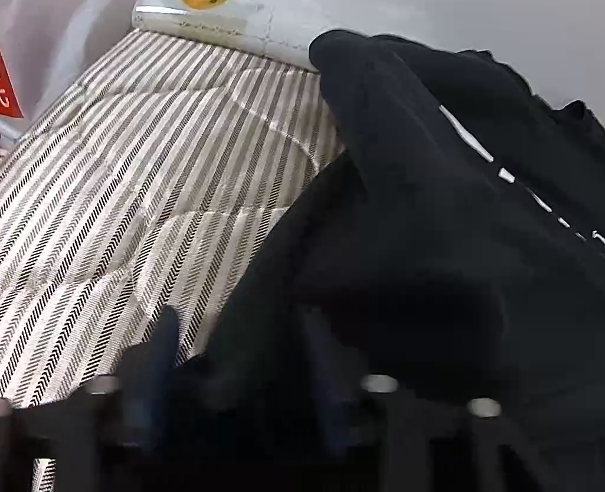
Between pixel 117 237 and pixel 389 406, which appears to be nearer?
pixel 389 406

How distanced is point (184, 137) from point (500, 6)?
0.342 m

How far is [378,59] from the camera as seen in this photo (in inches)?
7.81

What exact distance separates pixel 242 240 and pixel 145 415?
0.111 metres

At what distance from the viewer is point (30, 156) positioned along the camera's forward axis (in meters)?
0.153

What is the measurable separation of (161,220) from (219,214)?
0.096 ft

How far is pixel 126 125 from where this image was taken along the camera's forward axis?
0.611 ft

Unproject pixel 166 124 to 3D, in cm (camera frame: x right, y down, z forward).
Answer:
(-8.1, -7.3, 19.6)

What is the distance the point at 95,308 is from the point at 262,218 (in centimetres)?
9.3

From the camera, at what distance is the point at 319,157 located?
8.72 inches

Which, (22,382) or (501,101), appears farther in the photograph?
(501,101)

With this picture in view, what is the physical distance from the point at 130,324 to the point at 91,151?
104 millimetres

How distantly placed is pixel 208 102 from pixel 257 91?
0.137 feet

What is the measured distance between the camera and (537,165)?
0.290 meters

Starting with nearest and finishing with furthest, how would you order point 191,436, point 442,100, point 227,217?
point 191,436
point 227,217
point 442,100

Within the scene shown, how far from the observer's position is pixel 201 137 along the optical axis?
0.653 ft

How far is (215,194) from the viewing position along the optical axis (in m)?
0.182

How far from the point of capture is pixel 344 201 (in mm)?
176

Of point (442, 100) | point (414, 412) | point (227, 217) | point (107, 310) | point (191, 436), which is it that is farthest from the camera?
point (442, 100)

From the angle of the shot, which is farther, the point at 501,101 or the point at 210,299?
the point at 501,101

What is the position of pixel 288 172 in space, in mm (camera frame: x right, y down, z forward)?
(-7, -42, 206)

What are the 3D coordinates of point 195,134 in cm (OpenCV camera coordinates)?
(-6.2, -6.6, 19.9)

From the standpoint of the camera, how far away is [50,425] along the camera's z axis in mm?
63
